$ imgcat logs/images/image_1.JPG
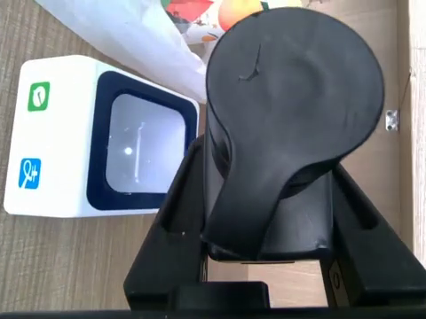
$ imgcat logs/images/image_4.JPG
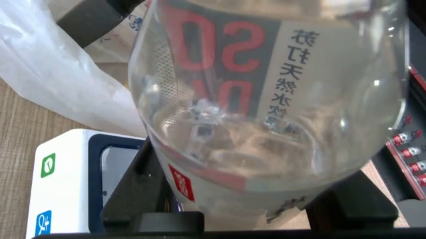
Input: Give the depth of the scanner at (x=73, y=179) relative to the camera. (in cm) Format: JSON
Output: {"answer_cm": 15.5}
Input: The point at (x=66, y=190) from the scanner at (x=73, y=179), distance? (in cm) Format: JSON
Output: {"answer_cm": 0.9}
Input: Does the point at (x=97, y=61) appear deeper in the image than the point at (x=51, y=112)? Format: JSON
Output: {"answer": true}
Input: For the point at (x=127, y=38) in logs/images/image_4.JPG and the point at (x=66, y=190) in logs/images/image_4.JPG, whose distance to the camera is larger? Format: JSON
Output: {"answer": "point at (x=127, y=38) in logs/images/image_4.JPG"}
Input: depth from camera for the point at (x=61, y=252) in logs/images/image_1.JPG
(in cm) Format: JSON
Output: {"answer_cm": 21.2}
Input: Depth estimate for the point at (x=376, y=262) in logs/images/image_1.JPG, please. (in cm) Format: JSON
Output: {"answer_cm": 7.1}
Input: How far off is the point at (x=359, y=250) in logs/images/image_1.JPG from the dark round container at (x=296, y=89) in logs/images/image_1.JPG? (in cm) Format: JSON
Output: {"answer_cm": 4.7}
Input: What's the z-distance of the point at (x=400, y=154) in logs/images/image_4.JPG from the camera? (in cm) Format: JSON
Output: {"answer_cm": 152.2}
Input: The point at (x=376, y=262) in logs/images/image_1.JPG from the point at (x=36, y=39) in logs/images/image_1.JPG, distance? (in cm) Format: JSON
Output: {"answer_cm": 22.9}
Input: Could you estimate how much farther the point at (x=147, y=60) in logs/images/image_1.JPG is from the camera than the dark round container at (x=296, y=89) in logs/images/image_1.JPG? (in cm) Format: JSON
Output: {"answer_cm": 15.1}
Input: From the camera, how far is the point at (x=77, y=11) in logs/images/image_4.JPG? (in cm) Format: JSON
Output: {"answer_cm": 21.4}
